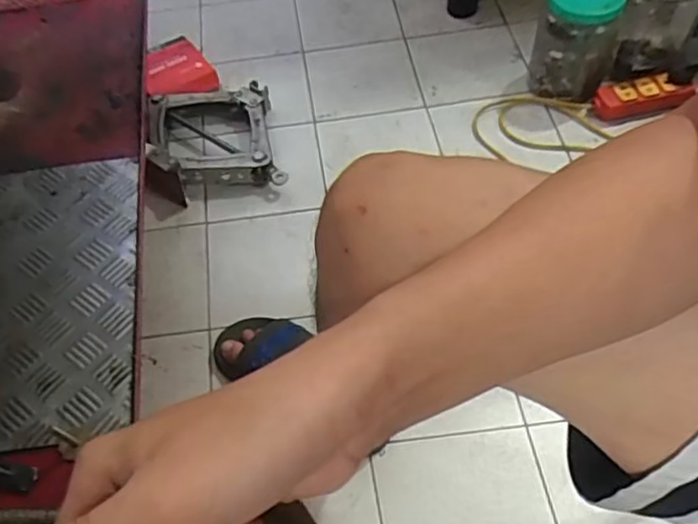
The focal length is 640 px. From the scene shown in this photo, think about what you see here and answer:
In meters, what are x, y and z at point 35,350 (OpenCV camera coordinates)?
(-0.343, 0.096, 0.676)

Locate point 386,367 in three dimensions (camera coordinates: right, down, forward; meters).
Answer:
(0.013, 0.038, 0.232)

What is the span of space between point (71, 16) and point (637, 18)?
2.998 feet

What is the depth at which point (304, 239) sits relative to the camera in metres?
0.98

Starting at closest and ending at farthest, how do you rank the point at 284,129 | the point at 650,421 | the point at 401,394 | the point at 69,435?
the point at 401,394
the point at 650,421
the point at 69,435
the point at 284,129

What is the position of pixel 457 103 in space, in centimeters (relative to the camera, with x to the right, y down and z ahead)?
(18.6, -27.3, 115.4)

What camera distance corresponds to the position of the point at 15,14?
1.02 meters

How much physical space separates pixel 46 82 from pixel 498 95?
2.406ft

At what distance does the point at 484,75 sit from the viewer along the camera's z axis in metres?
1.20

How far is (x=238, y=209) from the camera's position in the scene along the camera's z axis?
1025 millimetres

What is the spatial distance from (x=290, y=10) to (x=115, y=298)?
0.83m

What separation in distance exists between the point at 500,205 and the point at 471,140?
791mm

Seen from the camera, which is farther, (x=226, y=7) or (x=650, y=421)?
(x=226, y=7)

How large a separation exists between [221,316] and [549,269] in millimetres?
698

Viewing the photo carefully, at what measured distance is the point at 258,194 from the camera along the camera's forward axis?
1.03 meters

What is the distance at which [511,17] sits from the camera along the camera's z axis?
1.30 m

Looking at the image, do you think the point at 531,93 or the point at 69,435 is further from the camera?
the point at 531,93

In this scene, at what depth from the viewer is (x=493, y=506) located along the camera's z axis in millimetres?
751

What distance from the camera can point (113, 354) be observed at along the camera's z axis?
677 mm

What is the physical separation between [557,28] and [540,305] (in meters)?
0.92

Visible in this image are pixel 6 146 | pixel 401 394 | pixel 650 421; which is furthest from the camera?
pixel 6 146

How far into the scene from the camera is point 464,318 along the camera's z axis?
0.833 ft

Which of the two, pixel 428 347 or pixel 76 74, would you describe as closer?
pixel 428 347
